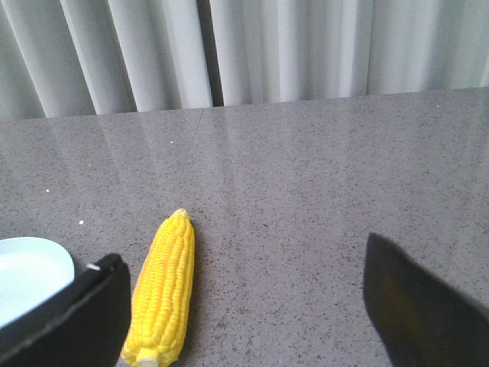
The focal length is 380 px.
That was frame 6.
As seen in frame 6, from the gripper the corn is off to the left.
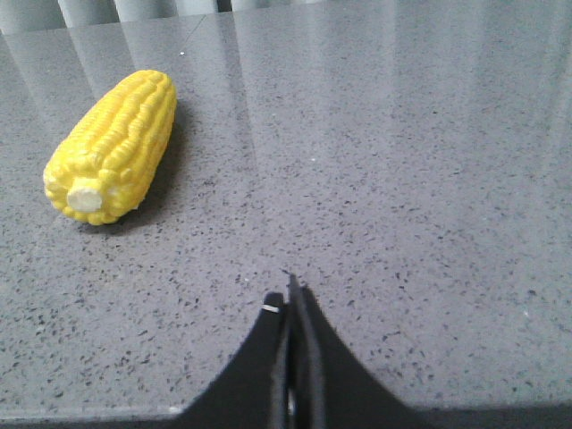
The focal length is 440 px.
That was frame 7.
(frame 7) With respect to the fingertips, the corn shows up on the left side of the frame.
